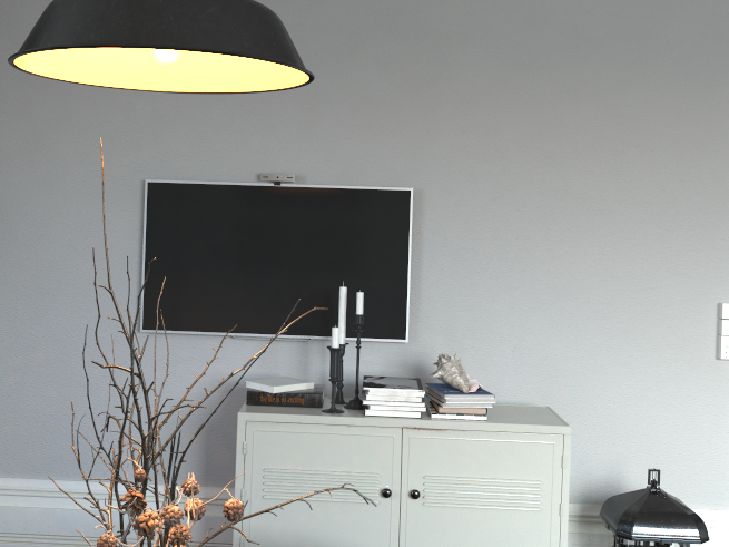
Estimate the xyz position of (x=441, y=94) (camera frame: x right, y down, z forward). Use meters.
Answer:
(0.30, -0.71, 3.91)

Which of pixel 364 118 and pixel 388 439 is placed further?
pixel 364 118

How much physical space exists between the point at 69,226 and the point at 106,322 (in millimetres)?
413

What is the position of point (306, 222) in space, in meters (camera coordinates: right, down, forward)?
(-0.23, -0.20, 3.89)

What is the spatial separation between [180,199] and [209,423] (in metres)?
0.90

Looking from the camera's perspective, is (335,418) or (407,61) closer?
(335,418)

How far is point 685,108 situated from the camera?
3921mm

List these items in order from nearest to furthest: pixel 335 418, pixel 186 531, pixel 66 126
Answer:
pixel 186 531, pixel 335 418, pixel 66 126

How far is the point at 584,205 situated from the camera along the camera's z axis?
155 inches

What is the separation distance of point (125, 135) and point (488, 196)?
147 centimetres

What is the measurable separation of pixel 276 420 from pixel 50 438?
1.10m

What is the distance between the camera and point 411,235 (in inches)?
153

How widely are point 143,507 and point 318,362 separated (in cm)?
242

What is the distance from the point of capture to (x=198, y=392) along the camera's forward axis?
156 inches

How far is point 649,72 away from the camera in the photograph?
391 cm

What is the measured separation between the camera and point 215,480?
3973 mm

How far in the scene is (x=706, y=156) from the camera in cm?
393

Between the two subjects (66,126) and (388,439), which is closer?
(388,439)

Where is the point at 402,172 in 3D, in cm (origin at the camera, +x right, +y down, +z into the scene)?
(15, -40, 392)

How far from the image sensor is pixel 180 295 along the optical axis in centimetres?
390

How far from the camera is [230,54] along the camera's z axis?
142cm

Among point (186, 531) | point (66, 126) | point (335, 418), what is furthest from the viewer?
point (66, 126)

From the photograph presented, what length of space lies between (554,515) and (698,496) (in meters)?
0.85
